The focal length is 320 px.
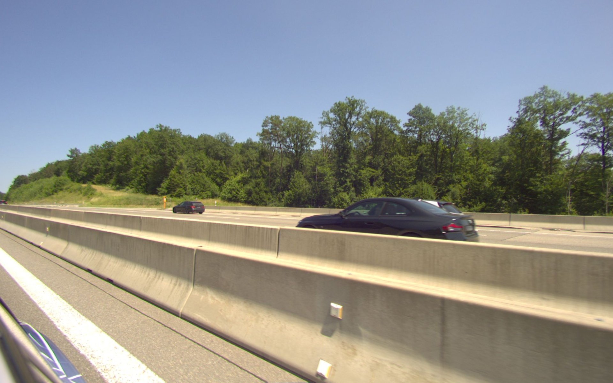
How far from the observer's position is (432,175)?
202 ft

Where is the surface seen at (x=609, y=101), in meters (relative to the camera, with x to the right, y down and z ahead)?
(37.95, -10.73, 39.33)

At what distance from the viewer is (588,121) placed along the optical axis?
140ft

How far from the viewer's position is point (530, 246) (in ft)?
10.8

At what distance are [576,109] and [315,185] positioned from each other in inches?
1647

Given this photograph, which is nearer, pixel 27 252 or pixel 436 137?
pixel 27 252

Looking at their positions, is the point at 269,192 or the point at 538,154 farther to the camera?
the point at 269,192

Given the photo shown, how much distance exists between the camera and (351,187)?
58.6 metres

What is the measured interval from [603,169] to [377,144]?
1270 inches

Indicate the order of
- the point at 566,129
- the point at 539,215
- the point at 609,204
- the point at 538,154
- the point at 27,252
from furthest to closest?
the point at 538,154 > the point at 539,215 > the point at 566,129 > the point at 609,204 > the point at 27,252

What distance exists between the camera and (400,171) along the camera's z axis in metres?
52.7

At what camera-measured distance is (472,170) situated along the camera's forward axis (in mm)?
50709

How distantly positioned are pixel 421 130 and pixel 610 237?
55.3m

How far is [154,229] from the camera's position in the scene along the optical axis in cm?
900

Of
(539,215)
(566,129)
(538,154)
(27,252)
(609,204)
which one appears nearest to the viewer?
(27,252)

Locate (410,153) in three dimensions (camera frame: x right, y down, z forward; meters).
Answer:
(21.30, -7.04, 62.67)

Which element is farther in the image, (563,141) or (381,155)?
(381,155)

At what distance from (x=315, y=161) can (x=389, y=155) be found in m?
18.9

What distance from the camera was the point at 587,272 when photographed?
301 cm

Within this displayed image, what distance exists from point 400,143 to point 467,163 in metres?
13.7

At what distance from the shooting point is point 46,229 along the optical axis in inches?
361

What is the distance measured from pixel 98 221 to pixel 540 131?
56.9 m

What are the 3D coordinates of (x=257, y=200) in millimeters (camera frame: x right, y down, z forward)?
(-9664, 2096, 69392)
